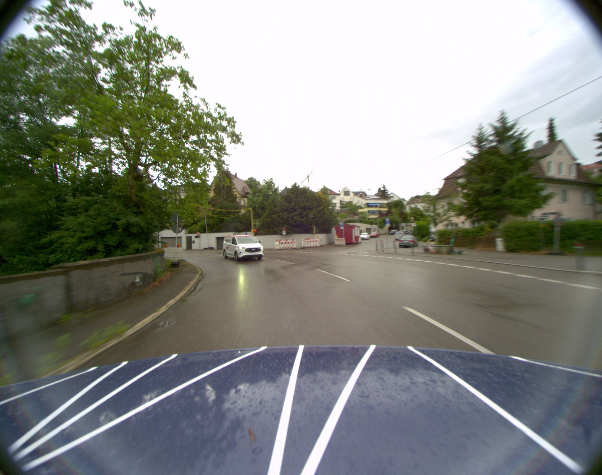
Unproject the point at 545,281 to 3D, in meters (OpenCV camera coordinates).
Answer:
(7.54, 1.29, 6.54)

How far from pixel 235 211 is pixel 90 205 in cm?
2573

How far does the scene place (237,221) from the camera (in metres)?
36.1

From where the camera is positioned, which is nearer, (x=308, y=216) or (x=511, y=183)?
(x=511, y=183)

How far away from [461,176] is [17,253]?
41.1 m

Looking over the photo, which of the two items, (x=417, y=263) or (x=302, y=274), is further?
(x=417, y=263)

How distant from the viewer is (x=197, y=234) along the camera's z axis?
35.1 meters

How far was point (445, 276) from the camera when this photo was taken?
788 centimetres

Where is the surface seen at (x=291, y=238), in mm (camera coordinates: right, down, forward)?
(-1581, -235, 30397)

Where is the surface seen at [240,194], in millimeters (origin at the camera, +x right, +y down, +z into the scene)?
(-13707, -10007, 46893)

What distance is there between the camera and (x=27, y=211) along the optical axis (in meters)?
10.9

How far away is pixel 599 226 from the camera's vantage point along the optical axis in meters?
14.2

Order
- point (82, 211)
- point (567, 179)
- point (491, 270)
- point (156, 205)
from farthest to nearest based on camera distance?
point (567, 179) → point (156, 205) → point (82, 211) → point (491, 270)

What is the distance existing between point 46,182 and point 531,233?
30522mm

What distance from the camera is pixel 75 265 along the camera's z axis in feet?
37.3

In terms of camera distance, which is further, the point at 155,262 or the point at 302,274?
the point at 302,274

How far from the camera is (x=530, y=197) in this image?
18.1m

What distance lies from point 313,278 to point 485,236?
18342mm

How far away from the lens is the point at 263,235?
31749 mm

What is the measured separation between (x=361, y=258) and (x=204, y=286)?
32.3ft

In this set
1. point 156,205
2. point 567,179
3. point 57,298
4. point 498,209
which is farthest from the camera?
point 567,179

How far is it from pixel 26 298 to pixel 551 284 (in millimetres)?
12154

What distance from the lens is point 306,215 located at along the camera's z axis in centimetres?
2979
